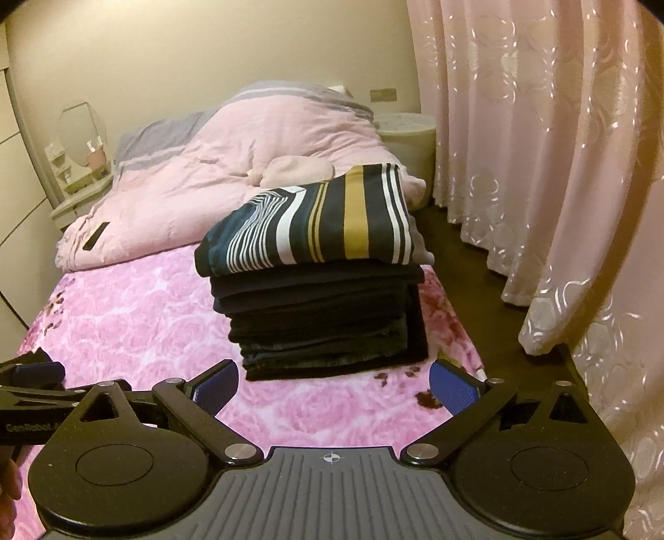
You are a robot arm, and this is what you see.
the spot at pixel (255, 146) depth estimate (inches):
45.2
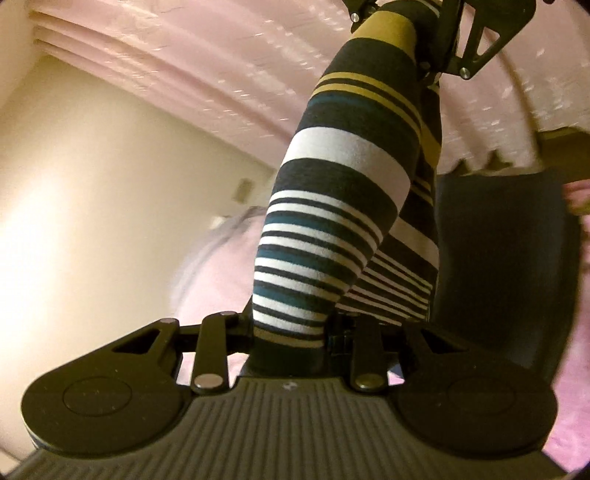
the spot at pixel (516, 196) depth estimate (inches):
10.6
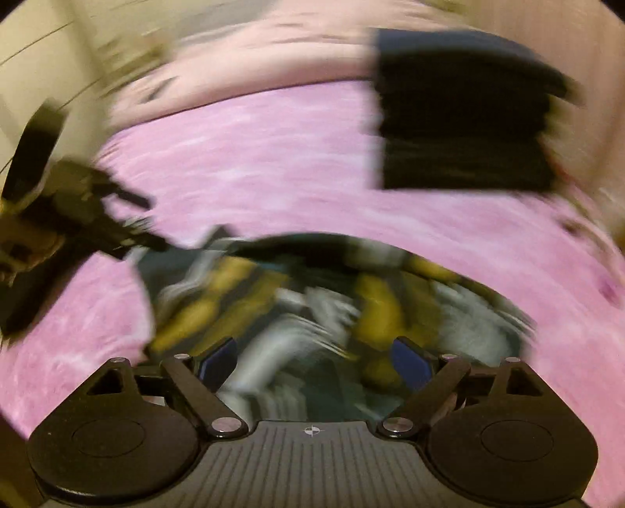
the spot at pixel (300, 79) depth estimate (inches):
31.7
